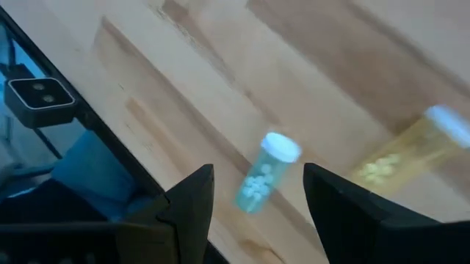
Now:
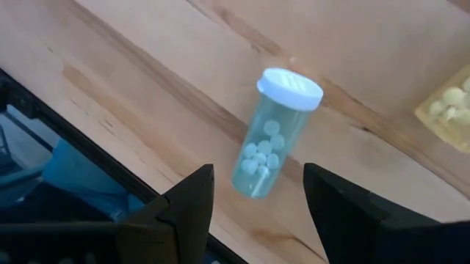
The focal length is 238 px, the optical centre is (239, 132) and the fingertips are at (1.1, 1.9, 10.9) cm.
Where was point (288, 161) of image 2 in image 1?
[274, 191]
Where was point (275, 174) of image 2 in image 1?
[264, 199]
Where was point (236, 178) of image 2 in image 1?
[237, 199]
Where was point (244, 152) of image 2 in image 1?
[246, 181]
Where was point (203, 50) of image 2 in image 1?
[231, 113]
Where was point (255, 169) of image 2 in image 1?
[251, 194]
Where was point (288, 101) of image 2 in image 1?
[279, 155]
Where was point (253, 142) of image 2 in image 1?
[253, 176]
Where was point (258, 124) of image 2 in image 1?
[258, 165]
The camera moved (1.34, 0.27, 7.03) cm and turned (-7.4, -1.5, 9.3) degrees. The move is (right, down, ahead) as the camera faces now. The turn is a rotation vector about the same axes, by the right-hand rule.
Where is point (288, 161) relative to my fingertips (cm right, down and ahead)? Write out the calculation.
Same point in image 1: (274, 191)
Lens distortion: small
Without the rotation = (274, 191) rotated by (7.4, 1.5, -9.3) degrees = (286, 153)
Parallax in y = 153 - 161 = -8 px, too small to triangulate
Depth by eye ≈ 13.0 cm
Right of the camera = (x - centre x) * depth / focal length = (288 - 239) * 13.0 / 238 = 2.7 cm
Down from the camera = (y - centre y) * depth / focal length = (161 - 132) * 13.0 / 238 = 1.6 cm
From the fingertips = (right, down, depth) - fingertips = (2.7, 1.6, 13.0) - (1.1, 1.9, 10.9) = (1.6, -0.3, 2.1) cm
Would the fingertips close on that exact spot? no
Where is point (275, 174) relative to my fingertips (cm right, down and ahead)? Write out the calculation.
Same point in image 1: (264, 199)
Lens distortion: small
Without the rotation = (264, 199) rotated by (7.4, 1.5, -9.3) degrees = (277, 162)
Parallax in y = 162 - 174 = -12 px
Pixels from centre = 162 - 132 = 30 px
Depth = (focal length * move down - pixels from centre * move ahead) / parallax = (238 * 0.27 - 30 * 7.03) / (-12) = (64.26 - 210.9) / (-12) = -146.64 / (-12) = 12.2 cm
Right of the camera = (x - centre x) * depth / focal length = (275 - 239) * 12.2 / 238 = 1.8 cm
Down from the camera = (y - centre y) * depth / focal length = (174 - 132) * 12.2 / 238 = 2.2 cm
From the fingertips = (right, down, depth) - fingertips = (1.8, 2.2, 12.2) - (1.1, 1.9, 10.9) = (0.7, 0.3, 1.3) cm
Would the fingertips close on that exact spot? maybe
